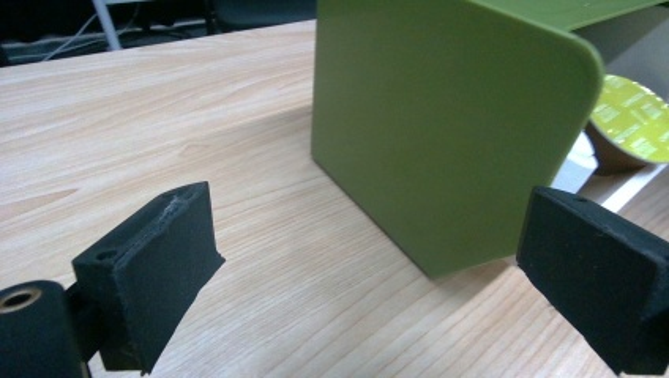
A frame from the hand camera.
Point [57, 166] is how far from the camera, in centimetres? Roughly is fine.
22

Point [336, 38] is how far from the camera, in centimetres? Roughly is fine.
17

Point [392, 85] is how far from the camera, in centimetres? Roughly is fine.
15

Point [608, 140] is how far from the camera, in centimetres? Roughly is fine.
15

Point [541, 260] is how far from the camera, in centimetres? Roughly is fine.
8

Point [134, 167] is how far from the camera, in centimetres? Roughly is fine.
23

